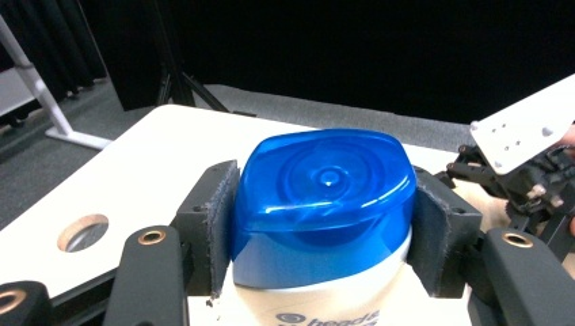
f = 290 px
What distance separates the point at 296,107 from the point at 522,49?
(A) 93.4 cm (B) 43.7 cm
A
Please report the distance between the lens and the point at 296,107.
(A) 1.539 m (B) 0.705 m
A
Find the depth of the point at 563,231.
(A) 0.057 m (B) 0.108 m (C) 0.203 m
C
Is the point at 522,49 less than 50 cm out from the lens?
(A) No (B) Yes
A
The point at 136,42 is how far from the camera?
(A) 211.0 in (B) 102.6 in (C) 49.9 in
C
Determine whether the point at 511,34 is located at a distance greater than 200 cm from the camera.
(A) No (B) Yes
A
